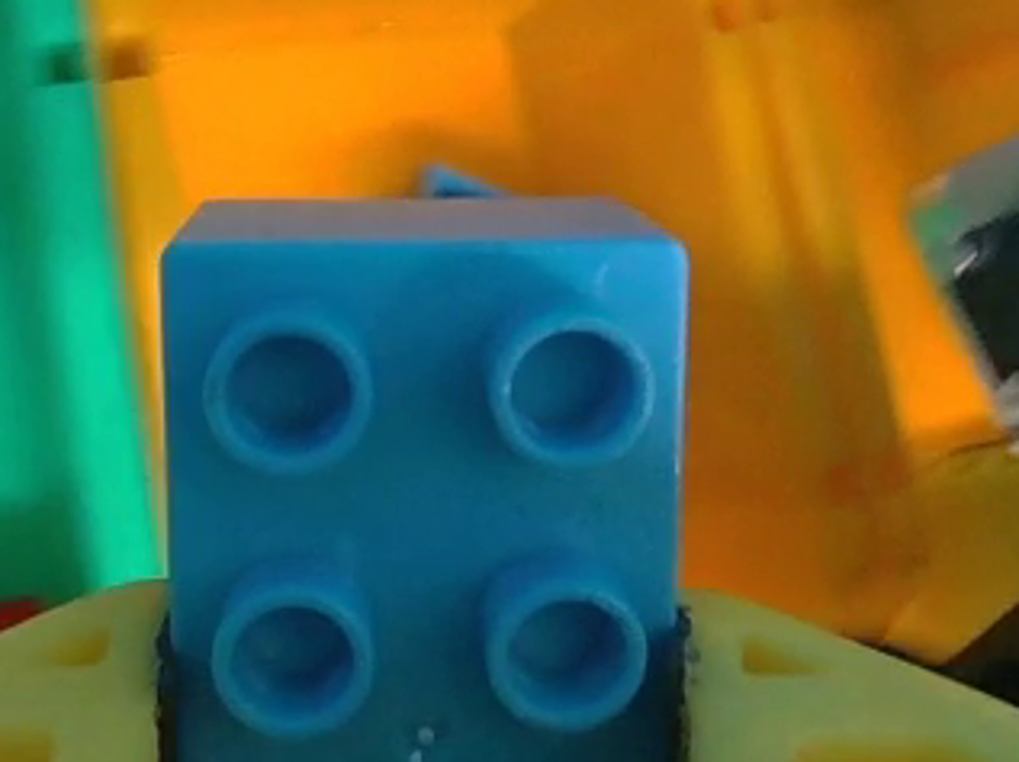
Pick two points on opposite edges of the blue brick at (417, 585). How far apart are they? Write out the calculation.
Actual size ~ 3.1 cm
Edge pixels: (168, 585), (679, 585)
Size in pixels = 679 - 168 = 511 px
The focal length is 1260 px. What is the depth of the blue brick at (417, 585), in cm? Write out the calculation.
Depth = focal length * actual size / size in pixels = 1260 * 3.1 / 511 = 7.6 cm
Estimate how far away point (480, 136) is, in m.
0.295
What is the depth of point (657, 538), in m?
0.076
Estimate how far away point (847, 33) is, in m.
0.339
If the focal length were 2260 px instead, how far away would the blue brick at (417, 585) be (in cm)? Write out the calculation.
Depth = focal length * actual size / size in pixels = 2260 * 3.1 / 511 = 13.7 cm
